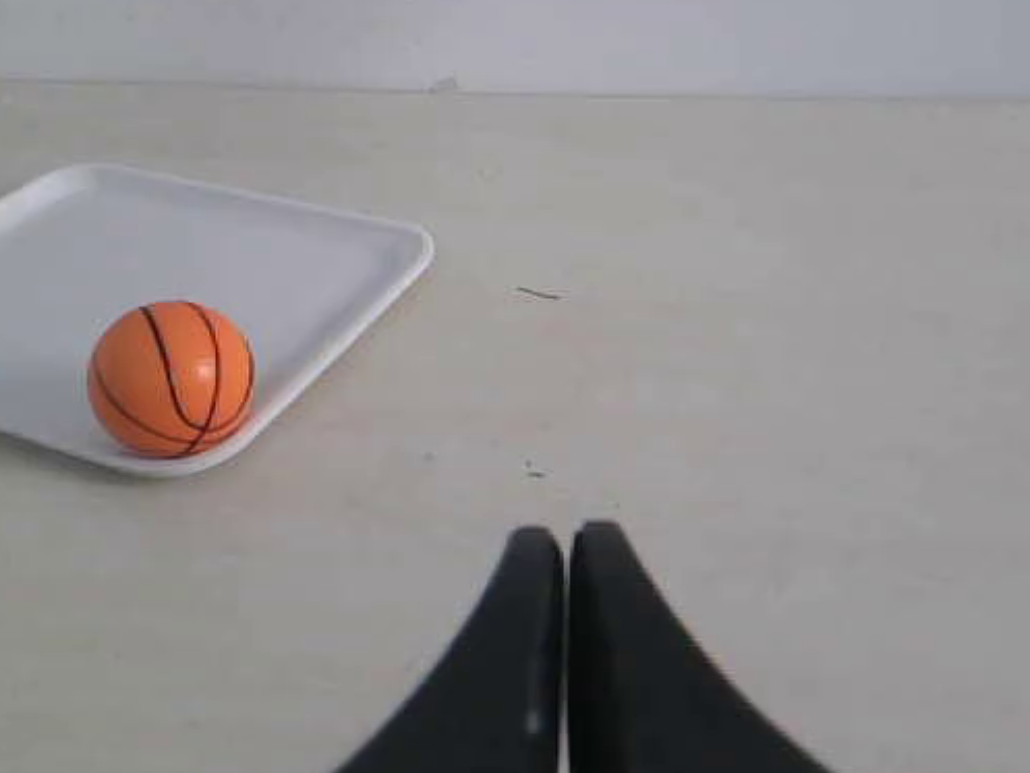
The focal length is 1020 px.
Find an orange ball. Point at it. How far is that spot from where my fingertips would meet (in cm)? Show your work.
Where the fingertips would meet: at (562, 599), depth ≈ 12.0 cm
Orange ball: at (168, 380), depth ≈ 36.9 cm
Forward = object depth - fingertip depth = 36.9 - 12.0 = 24.9 cm
Right of the fingertips ≈ -14.3 cm
Down from the fingertips ≈ -1.3 cm
Straight-line distance = √(forward² + right² + down²) = √(24.9² + (-14.3)² + (-1.3)²) = 28.7 cm
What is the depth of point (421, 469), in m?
0.393
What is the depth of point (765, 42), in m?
0.636
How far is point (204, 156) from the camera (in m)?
0.634
